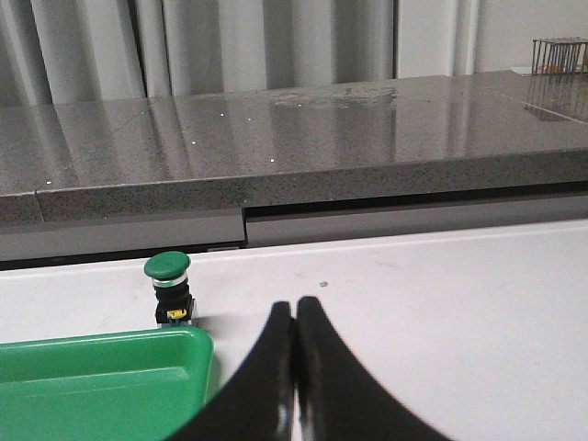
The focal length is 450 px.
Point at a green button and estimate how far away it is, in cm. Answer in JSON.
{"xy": [166, 265], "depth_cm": 38.5}
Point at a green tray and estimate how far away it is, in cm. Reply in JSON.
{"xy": [125, 386], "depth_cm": 36.6}
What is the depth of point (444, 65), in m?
1.130
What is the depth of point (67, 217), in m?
0.523
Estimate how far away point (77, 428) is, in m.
0.330
